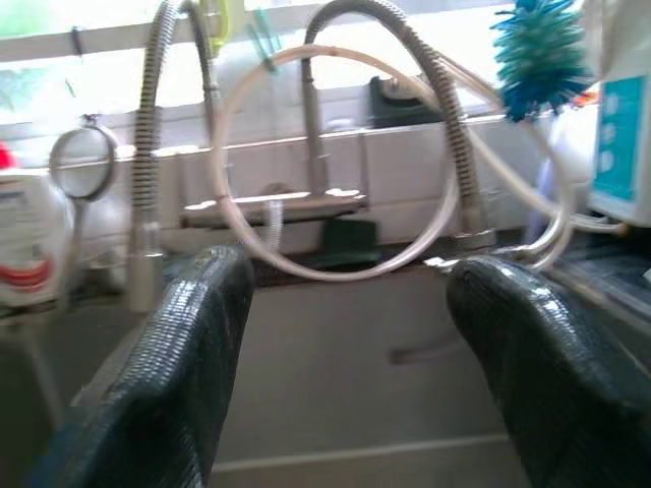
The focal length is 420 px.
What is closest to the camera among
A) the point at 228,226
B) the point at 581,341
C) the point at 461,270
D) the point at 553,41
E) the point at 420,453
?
the point at 581,341

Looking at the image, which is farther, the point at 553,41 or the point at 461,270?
the point at 553,41

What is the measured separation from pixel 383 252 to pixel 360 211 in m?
0.054

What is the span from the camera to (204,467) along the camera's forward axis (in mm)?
67

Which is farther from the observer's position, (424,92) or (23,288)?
(23,288)

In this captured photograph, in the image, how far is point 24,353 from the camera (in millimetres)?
406

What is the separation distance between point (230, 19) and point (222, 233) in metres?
0.208

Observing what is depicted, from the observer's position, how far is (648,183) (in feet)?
1.072

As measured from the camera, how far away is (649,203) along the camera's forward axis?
1.082ft

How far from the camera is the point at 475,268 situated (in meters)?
0.093

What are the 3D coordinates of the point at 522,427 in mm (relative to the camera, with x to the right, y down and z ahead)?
(35, 34, 73)

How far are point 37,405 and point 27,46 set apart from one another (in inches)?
14.69

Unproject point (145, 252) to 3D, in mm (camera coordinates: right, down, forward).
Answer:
(-105, 6, 231)

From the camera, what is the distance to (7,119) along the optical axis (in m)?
0.422

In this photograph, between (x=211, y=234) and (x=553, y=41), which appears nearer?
(x=553, y=41)

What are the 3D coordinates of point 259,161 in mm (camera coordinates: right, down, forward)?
(-74, -86, 433)

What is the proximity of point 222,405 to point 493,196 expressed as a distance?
0.385 m

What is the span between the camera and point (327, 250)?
0.427m

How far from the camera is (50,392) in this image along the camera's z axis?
42.9cm

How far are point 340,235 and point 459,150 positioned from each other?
187 mm

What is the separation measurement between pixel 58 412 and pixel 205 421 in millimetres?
487

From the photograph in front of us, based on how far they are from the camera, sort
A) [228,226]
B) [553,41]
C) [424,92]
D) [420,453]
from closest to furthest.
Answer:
1. [553,41]
2. [424,92]
3. [228,226]
4. [420,453]

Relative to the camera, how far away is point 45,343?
0.414 meters
